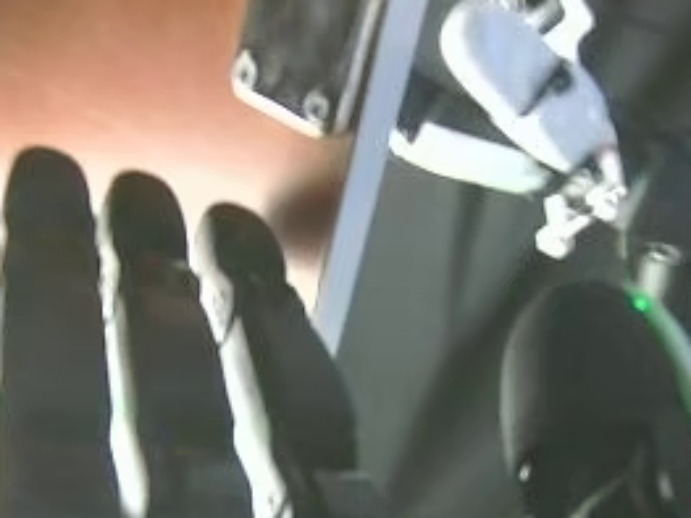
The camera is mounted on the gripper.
Q1. Next, the distance between the spot at (660,51) and the spot at (408,308). Report lengths in meters.
A1. 0.400 meters

Q2. Please tell me whether the spot at (660,51) or the spot at (595,161) is farther from the camera.
A2. the spot at (660,51)

Q3. How far apart are the spot at (429,411) and the spot at (495,274) in real space, point to point, in meters?
A3. 0.207 meters

